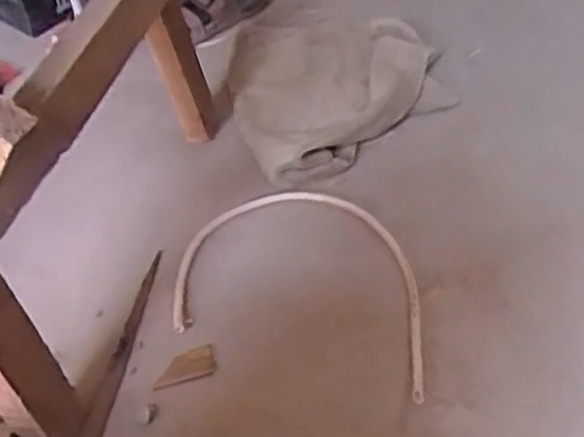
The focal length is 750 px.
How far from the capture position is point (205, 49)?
1313 mm

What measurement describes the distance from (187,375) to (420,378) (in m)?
0.26

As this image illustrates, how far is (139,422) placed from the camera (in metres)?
0.78

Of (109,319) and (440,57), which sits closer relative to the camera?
(109,319)

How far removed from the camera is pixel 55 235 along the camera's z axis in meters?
1.01

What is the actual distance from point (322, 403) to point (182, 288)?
23.3 cm

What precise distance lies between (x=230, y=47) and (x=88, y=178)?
43.3cm

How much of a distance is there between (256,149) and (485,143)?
0.32m

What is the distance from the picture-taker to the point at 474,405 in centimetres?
80.8

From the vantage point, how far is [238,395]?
2.619ft

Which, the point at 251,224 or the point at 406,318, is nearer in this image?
the point at 406,318

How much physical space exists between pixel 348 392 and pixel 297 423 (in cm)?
6.6

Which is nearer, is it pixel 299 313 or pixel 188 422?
pixel 188 422

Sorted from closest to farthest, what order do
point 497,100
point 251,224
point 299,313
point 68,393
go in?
point 68,393 → point 299,313 → point 251,224 → point 497,100

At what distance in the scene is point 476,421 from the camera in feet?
2.60

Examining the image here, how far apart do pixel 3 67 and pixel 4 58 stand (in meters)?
0.03

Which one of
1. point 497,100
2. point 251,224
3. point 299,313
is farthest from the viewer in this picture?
point 497,100

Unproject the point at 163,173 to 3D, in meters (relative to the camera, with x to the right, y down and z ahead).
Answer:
(-0.201, -0.070, 1.171)

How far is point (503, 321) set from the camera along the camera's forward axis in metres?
0.88

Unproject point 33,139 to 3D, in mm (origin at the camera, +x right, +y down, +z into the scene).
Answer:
(-229, -70, 657)

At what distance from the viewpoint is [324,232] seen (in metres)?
0.94

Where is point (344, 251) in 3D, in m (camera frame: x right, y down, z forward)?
(0.064, 0.040, 0.922)

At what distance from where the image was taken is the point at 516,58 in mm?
1282
